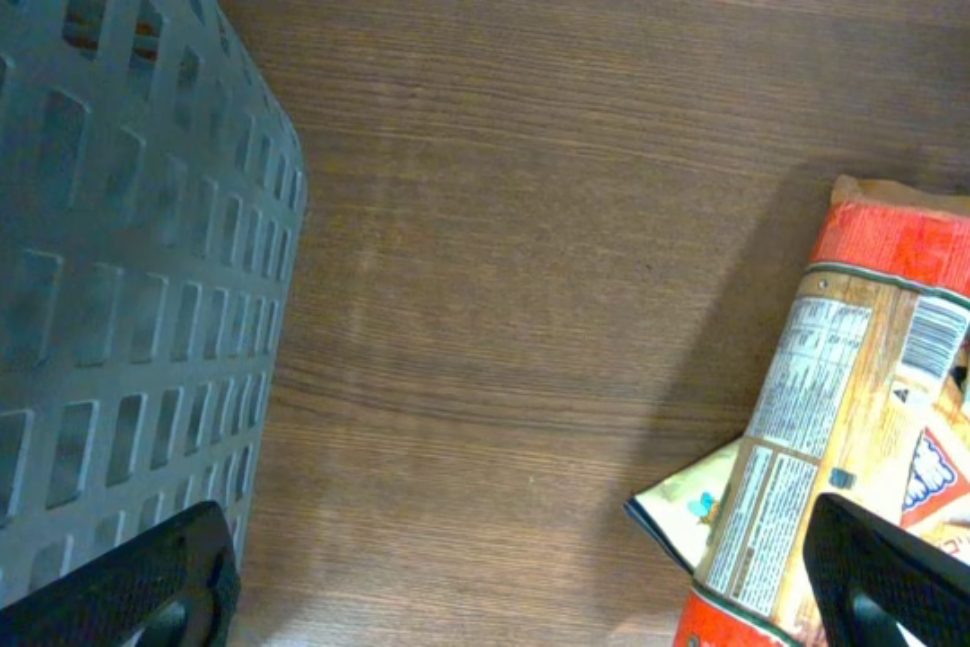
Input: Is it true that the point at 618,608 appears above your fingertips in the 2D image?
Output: no
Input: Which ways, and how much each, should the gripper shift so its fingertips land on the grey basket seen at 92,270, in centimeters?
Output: 11.5 cm to the left; 1.7 cm up; 7.5 cm forward
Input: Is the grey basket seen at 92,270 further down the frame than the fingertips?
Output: no
